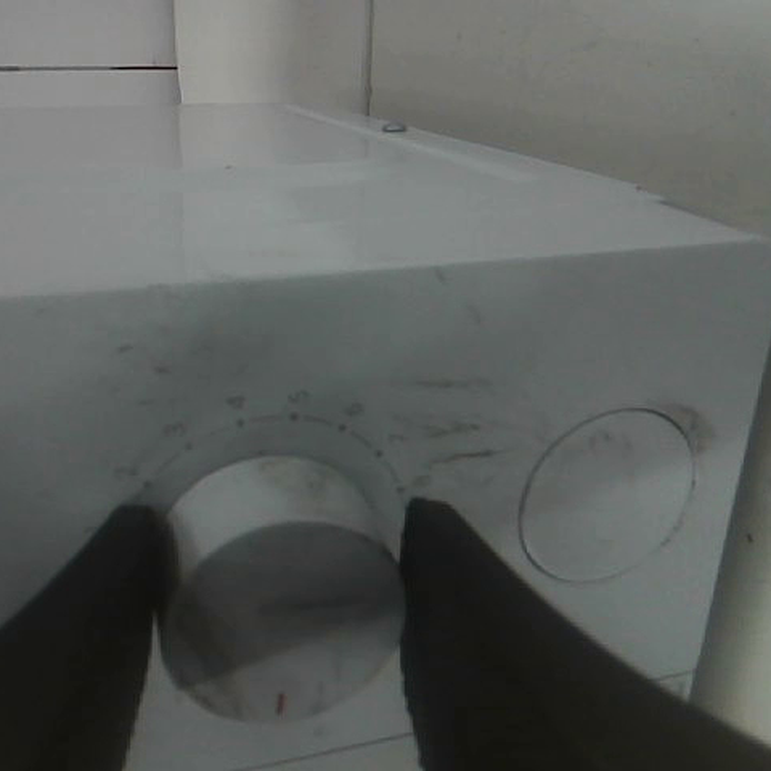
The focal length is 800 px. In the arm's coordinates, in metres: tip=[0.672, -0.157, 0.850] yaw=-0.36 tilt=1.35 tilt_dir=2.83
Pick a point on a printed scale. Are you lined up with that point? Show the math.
Printed scale: at (291, 403)
Going straight down, the gripper lands at: (274, 562)
Gap right in the image ~ -0.011 m, after correcting for the viewing angle (in raw pixels, the point is right of the landing spot)
Gap up in the image ~ 0.020 m
Image right, in the arm's axes = (cos(yaw), sin(yaw)) = (cos(-0.36), sin(-0.36)) = (0.936, -0.352)
Image up, in the arm's axes = (-sin(yaw), cos(yaw)) = (0.352, 0.936)
Move = gap right * image right + gap up * image up = -0.011 * (0.936, -0.352) + 0.020 * (0.352, 0.936) = (-0.003, 0.023) m
Goal = tip + move = (0.672, -0.157) + (-0.003, 0.023) = (0.669, -0.134) m
Length of the move = sqrt((-0.003)**2 + 0.023**2) = 0.023 m
Lined up (within 0.02 m)? 0.023 >= 0.02, so no
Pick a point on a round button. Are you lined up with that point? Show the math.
Round button: at (607, 493)
Going straight down, the gripper lands at: (274, 562)
Gap right in the image ~ -0.009 m, after correcting for the viewing angle (in raw pixels, the point is right of the landing spot)
Gap up in the image ~ -0.004 m
Image right, in the arm's axes = (cos(yaw), sin(yaw)) = (cos(-0.36), sin(-0.36)) = (0.936, -0.352)
Image up, in the arm's axes = (-sin(yaw), cos(yaw)) = (0.352, 0.936)
Move = gap right * image right + gap up * image up = -0.009 * (0.936, -0.352) + (-0.004) * (0.352, 0.936) = (-0.010, -0.001) m
Goal = tip + move = (0.672, -0.157) + (-0.010, -0.001) = (0.662, -0.158) m
Length of the move = sqrt((-0.010)**2 + (-0.001)**2) = 0.010 m
Lined up (within 0.02 m)? 0.010 < 0.02, so yes
